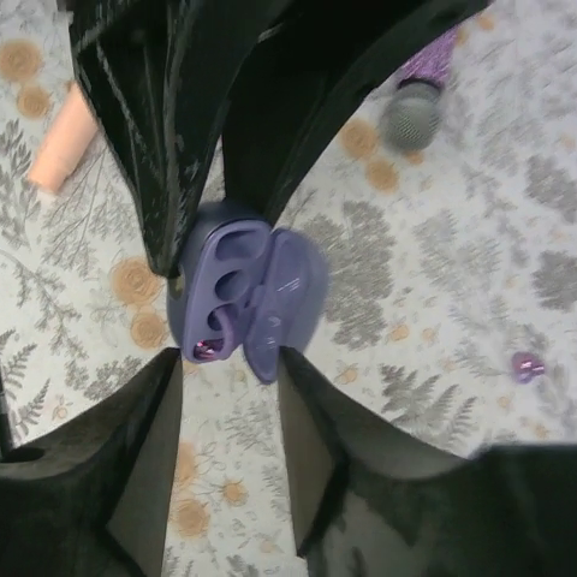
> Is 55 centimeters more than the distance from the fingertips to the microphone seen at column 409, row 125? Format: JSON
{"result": true}
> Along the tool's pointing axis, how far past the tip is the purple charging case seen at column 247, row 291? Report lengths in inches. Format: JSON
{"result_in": 1.5}
